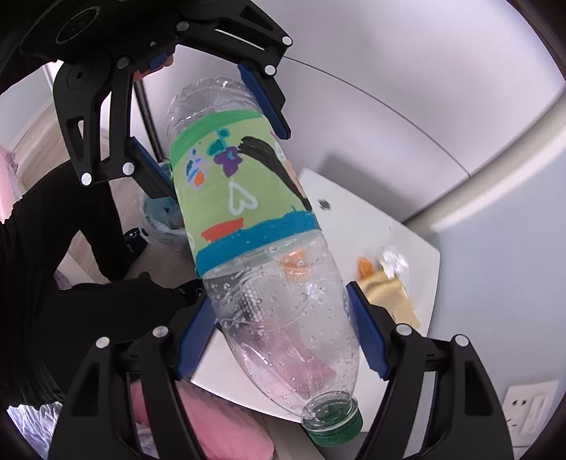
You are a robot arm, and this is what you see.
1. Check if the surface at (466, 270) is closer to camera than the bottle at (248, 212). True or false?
False
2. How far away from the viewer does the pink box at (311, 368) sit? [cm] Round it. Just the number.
9
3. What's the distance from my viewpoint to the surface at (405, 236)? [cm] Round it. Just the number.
39
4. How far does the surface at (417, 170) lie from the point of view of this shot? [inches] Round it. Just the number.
14
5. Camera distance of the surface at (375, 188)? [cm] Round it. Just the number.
47
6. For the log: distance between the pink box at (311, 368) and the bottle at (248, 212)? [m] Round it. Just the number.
0.08
